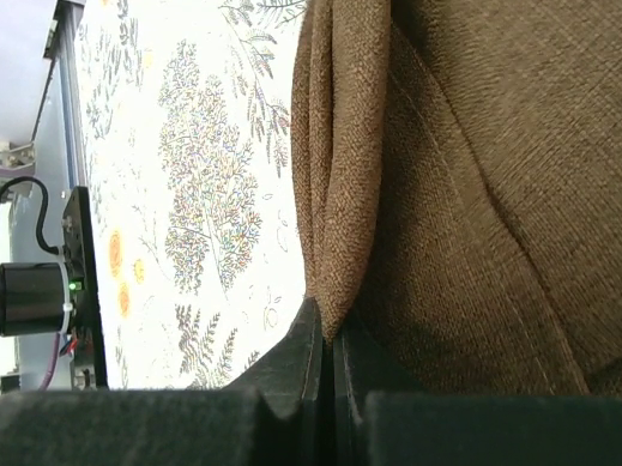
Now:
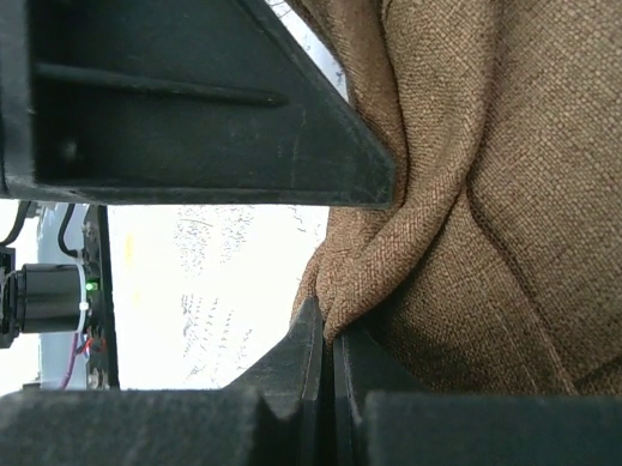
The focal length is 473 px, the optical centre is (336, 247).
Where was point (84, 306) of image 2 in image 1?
[68, 307]
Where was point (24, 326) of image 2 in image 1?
[5, 329]
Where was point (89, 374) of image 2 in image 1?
[74, 374]
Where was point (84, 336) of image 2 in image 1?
[68, 336]
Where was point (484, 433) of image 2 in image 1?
on the gripper
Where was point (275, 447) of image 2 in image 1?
on the gripper
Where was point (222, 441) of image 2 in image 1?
on the gripper
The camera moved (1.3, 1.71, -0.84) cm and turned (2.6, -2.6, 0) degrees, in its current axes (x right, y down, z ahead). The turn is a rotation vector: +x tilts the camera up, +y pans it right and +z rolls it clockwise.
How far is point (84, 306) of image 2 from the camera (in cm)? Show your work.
In image 1: (68, 307)
Lens distortion: small
Without the rotation = (68, 307) rotated by (-2.6, 2.6, 0) degrees = (94, 327)
Parallax in y = 327 − 306 = 21 px
Pixels from centre = 327 − 247 = 80 px
Depth = (focal length × move down − pixels from centre × move ahead) ÷ parallax = (473 × 1.71 − 80 × (-0.84)) ÷ 21 = (808.83 − (-67.2)) ÷ 21 = 876.03 ÷ 21 = 41.7 cm
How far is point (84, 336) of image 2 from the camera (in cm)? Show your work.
In image 1: (68, 336)
Lens distortion: small
Without the rotation = (68, 336) rotated by (-2.6, 2.6, 0) degrees = (93, 356)
Parallax in y = 356 − 336 = 20 px
Pixels from centre = 356 − 247 = 109 px
Depth = (focal length × move down − pixels from centre × move ahead) ÷ parallax = (473 × 1.71 − 109 × (-0.84)) ÷ 20 = (808.83 − (-91.56)) ÷ 20 = 900.39 ÷ 20 = 45.0 cm
